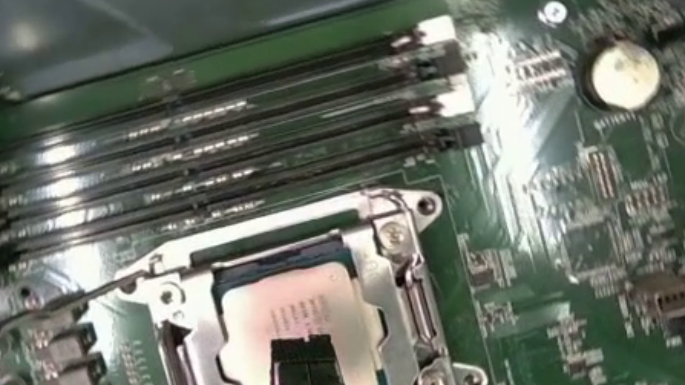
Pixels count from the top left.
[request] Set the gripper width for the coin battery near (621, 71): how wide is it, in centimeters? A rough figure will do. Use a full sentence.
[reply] The coin battery near (621, 71) measures 2 centimeters across.
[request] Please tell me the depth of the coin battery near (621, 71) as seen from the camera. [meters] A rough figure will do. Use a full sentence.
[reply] The coin battery near (621, 71) appears at a camera distance of 0.18 meters.
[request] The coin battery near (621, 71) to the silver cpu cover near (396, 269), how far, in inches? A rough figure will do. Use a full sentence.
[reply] The Euclidean distance from the coin battery near (621, 71) to the silver cpu cover near (396, 269) measures 3 inches.
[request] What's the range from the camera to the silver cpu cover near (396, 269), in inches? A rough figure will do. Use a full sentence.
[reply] The depth of the silver cpu cover near (396, 269) is 7 inches.
